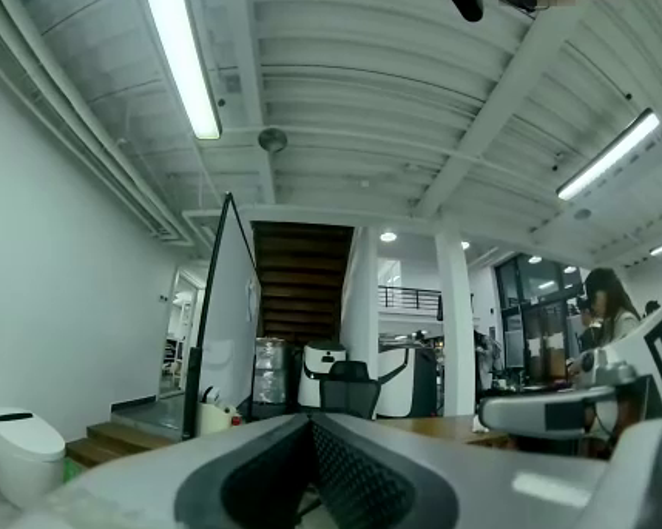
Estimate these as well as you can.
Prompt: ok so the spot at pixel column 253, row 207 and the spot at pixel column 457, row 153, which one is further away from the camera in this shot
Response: The spot at pixel column 253, row 207.

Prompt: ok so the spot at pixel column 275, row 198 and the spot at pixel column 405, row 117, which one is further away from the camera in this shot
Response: The spot at pixel column 275, row 198.

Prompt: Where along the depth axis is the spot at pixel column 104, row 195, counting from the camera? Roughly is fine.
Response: 1.6 meters.

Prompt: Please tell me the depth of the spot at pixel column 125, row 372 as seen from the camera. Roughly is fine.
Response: 1.9 meters.

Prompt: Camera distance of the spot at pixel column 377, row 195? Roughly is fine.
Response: 2.5 meters.

